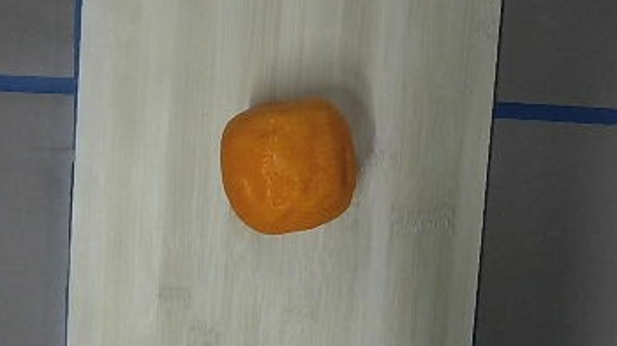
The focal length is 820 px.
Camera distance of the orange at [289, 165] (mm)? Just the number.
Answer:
413
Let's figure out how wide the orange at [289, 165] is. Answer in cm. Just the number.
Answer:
7
